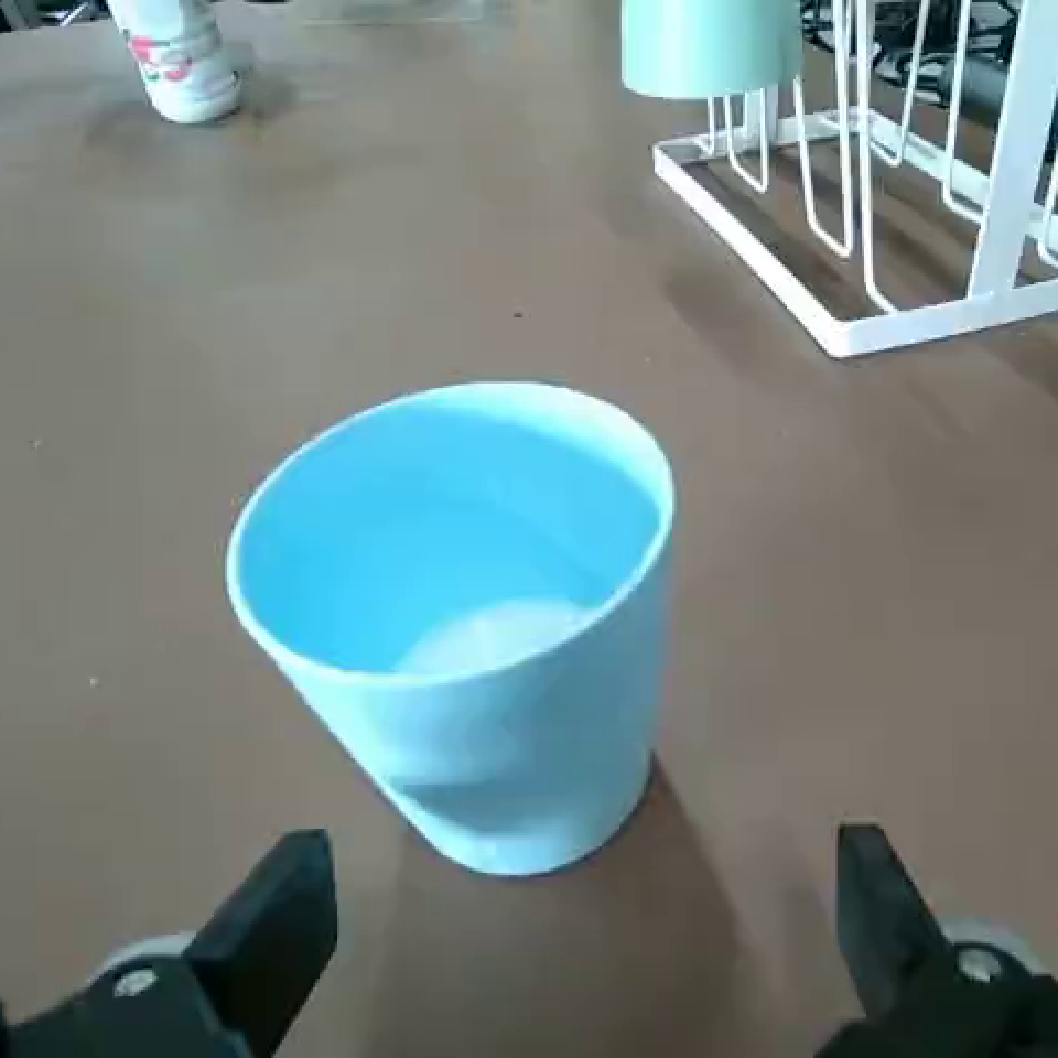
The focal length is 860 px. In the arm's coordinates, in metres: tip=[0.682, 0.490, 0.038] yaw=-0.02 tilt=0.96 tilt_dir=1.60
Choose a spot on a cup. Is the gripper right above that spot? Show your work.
Cup: pixel (463, 631)
Spot straight below the gripper: (593, 831)
Gap right in the picture ≈ -0.033 m
Gap up in the picture ≈ 0.054 m
Picture right, in the arm's axes = (cos(yaw), sin(yaw)) = (cos(-0.02), sin(-0.02)) = (1.000, -0.020)
Picture up, in the arm's axes = (-sin(yaw), cos(yaw)) = (0.020, 1.000)
Move = gap right × picture right + gap up × picture up = -0.033 × (1.000, -0.020) + 0.054 × (0.020, 1.000) = (-0.032, 0.055) m
Goal = tip + move = (0.682, 0.490) + (-0.032, 0.055) = (0.650, 0.545) m
Distance to move = √((-0.032)² + 0.055²) = 0.064 m
Lined up (within 0.02 m)? 0.064 ≥ 0.02, so no
